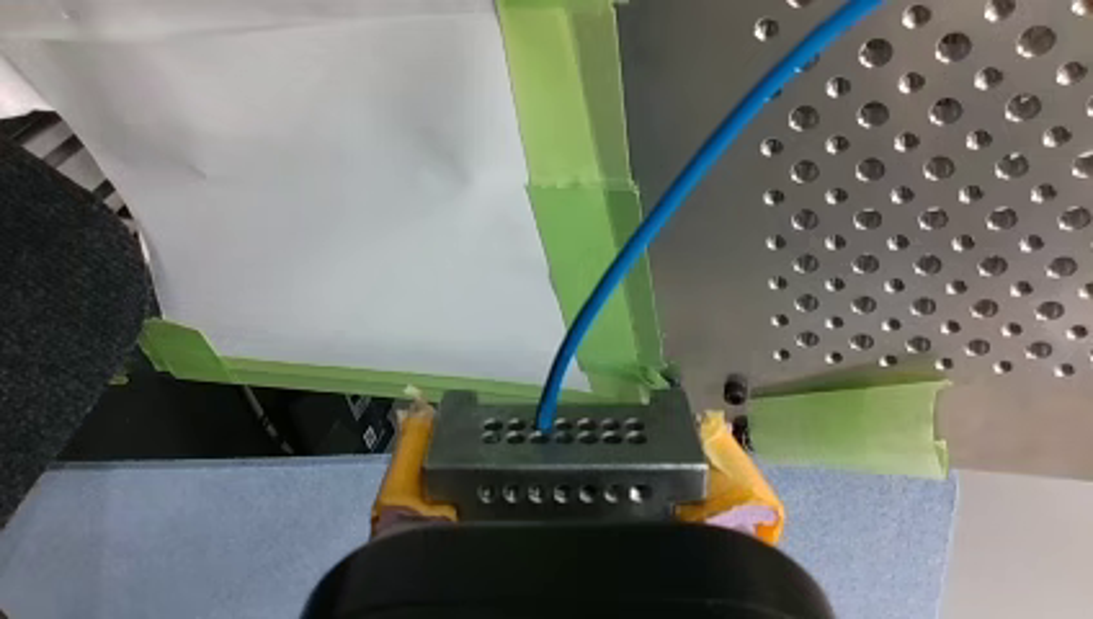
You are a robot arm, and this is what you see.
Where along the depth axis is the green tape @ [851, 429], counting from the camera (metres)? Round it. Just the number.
0.33
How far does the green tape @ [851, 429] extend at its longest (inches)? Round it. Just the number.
3
